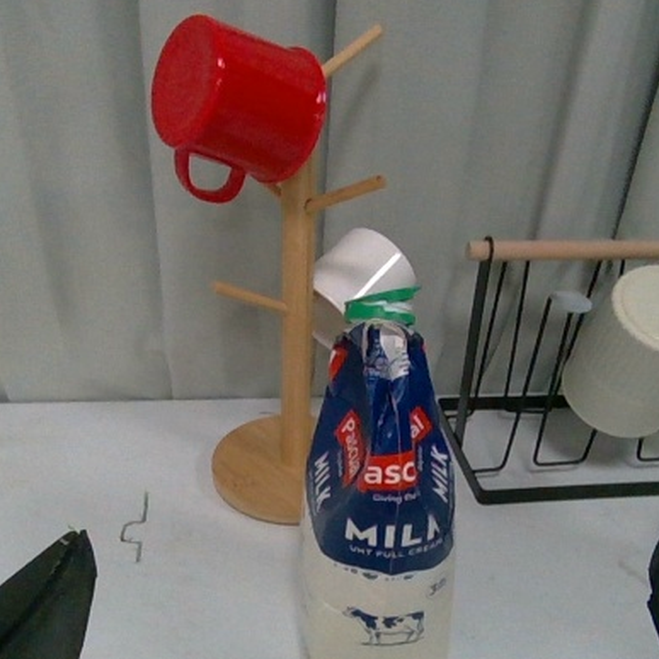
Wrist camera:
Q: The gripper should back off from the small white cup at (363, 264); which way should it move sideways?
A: left
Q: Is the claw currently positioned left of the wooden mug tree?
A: no
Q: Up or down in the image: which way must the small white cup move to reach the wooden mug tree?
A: down
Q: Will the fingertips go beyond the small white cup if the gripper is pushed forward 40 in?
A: yes
